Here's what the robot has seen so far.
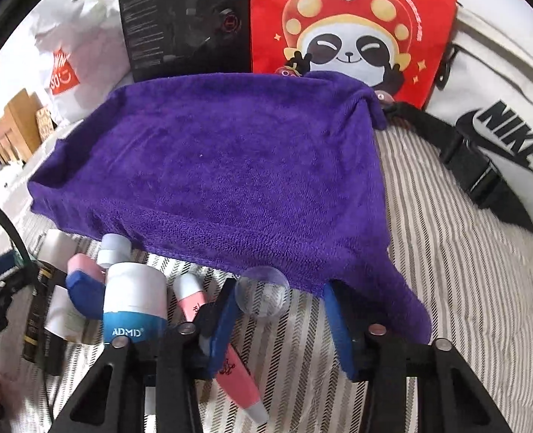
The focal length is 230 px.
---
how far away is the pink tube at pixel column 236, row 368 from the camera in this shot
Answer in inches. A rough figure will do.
About 4 in

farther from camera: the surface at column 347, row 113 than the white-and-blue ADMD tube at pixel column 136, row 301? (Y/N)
Y

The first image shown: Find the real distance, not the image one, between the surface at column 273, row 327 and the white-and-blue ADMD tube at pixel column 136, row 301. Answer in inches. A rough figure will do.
About 3 in

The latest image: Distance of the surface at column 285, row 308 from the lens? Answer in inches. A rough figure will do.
About 5 in

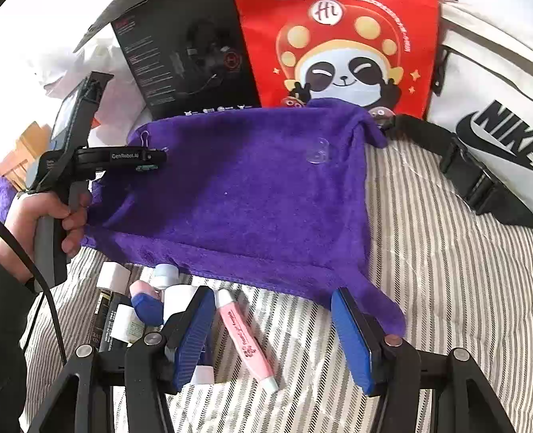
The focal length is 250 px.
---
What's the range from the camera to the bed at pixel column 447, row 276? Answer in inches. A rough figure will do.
About 6 in

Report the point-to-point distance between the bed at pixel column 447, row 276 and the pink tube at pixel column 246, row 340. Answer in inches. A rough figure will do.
About 7 in

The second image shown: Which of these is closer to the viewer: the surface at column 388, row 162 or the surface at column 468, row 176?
The surface at column 468, row 176

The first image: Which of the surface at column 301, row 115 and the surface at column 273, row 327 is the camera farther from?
The surface at column 301, row 115

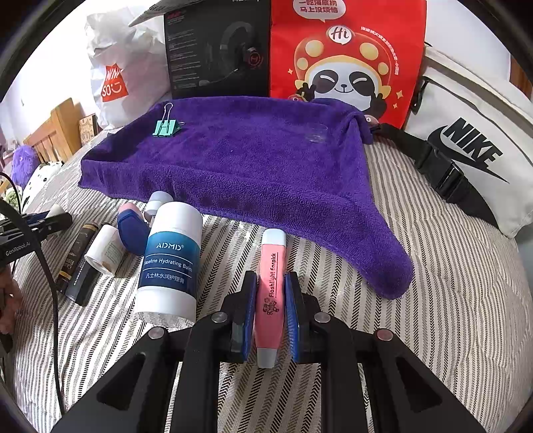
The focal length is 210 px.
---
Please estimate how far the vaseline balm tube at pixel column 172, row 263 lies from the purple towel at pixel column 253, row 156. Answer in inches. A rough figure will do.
About 6 in

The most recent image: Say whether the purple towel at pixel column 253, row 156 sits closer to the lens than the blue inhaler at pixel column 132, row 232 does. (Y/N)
N

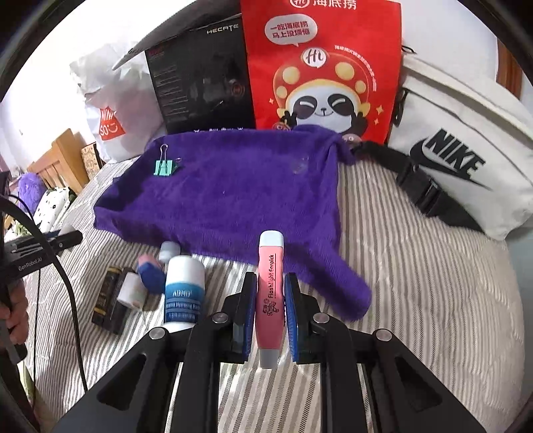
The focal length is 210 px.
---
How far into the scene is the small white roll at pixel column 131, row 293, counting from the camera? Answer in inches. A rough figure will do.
About 6 in

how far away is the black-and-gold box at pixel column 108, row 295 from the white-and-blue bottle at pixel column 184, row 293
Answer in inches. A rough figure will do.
About 5 in

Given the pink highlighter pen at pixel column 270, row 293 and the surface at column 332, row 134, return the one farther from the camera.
The surface at column 332, row 134

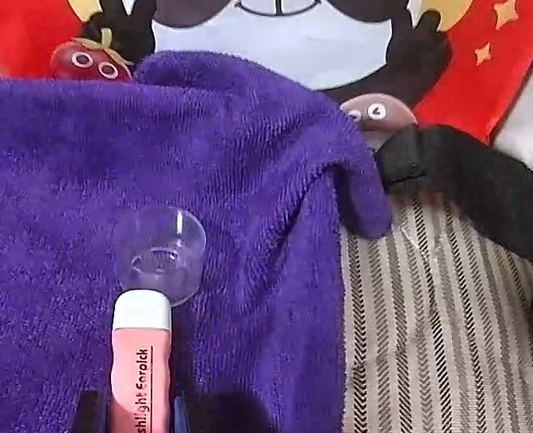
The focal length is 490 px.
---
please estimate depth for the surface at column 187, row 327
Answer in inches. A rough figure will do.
About 6 in

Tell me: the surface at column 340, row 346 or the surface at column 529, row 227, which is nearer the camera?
The surface at column 340, row 346

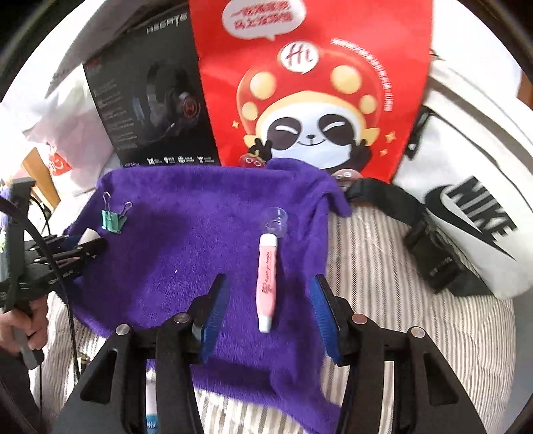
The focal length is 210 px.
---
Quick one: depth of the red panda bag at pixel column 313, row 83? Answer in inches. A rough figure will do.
About 6 in

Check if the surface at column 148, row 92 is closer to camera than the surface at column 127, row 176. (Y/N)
Y

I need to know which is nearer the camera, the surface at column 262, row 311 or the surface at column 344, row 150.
The surface at column 262, row 311

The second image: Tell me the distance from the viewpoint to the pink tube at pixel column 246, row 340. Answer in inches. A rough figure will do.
About 6 in

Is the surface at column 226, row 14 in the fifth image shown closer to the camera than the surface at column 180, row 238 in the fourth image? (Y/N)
Y

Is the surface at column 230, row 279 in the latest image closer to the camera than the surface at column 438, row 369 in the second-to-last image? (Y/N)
N

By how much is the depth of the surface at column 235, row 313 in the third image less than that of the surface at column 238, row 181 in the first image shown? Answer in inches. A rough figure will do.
4 in

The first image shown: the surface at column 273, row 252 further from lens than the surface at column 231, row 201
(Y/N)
N

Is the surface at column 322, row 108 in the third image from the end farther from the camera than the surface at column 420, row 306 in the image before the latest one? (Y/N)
Y

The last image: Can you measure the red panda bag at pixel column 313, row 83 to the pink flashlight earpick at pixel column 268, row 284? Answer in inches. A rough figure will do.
About 7 in

